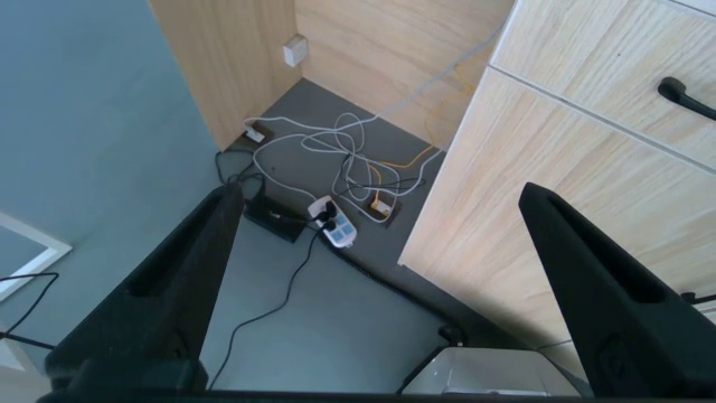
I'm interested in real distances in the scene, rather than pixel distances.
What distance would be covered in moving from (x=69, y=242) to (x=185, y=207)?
0.307 m

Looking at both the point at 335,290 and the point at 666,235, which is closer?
the point at 666,235

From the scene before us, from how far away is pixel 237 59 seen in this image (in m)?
1.021

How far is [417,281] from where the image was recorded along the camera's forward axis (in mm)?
1028

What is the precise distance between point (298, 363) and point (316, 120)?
744mm

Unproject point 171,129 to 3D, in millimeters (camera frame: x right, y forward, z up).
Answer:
(-609, 1219, 256)

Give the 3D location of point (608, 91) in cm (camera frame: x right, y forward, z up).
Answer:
(26.1, 38.6, 12.1)

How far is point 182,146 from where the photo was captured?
1190 millimetres

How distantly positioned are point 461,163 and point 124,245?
0.936 meters

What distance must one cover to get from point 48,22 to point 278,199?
120.2 cm

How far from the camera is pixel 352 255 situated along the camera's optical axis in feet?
3.453

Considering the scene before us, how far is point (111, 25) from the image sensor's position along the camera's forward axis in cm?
142.5

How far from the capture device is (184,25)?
0.839 m

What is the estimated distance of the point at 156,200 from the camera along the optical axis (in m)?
1.095

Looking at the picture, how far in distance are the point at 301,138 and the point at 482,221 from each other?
0.711m

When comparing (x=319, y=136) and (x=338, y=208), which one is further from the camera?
(x=319, y=136)

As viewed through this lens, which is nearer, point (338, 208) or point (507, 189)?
point (507, 189)

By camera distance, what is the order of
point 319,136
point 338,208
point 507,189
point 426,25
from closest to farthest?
point 507,189 → point 426,25 → point 338,208 → point 319,136

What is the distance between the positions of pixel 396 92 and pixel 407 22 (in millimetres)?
222

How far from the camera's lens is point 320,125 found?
122.4cm

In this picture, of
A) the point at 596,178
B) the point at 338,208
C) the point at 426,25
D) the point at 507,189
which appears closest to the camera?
the point at 596,178

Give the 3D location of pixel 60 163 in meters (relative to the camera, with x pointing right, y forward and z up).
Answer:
(-0.907, 1.136, 0.133)

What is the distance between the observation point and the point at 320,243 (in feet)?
3.496
